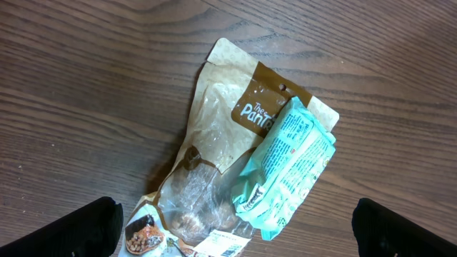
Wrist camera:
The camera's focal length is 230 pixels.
In the end effector's frame, the brown snack pouch seen at (243, 93)'s up/down displacement from the approach line is 0.8cm up.
With respect to the gripper tips, the lateral displacement of the brown snack pouch seen at (243, 93) is 1.4cm right.
In the photo, the teal-green plastic packet seen at (283, 170) is found to the right of the gripper.
